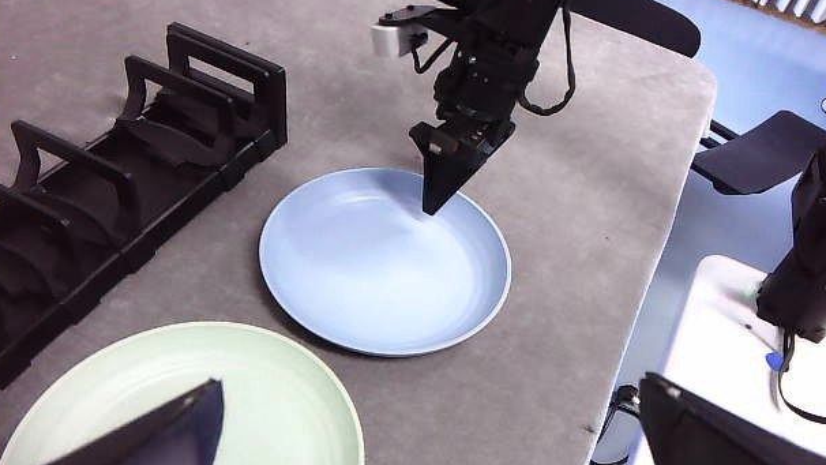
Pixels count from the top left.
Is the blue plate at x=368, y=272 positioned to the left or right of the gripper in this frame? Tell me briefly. Pretty sure it's left.
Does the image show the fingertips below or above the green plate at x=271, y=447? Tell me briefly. In the image, the fingertips are above the green plate at x=271, y=447.
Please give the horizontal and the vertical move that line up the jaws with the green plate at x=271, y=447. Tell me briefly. Approximately 4.0 in to the left and 6.7 in down.
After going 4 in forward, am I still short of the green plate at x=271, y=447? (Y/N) Y
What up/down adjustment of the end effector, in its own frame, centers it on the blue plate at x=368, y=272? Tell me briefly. Move the gripper 4.1 in down.
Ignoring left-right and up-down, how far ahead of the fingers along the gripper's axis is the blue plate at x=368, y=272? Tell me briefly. I'd say 14.2 in.
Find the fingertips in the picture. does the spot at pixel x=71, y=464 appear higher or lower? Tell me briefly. In the picture, the spot at pixel x=71, y=464 appears lower than the fingertips.
